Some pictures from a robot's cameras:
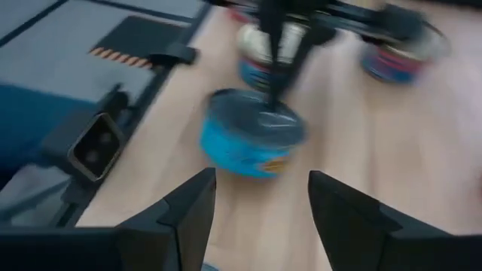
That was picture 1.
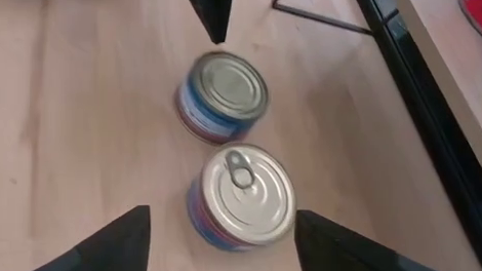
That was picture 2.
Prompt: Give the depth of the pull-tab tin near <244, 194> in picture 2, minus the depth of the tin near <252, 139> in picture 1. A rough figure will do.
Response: 0.08 m

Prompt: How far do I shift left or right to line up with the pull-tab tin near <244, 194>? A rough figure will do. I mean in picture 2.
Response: Right 0.03 m

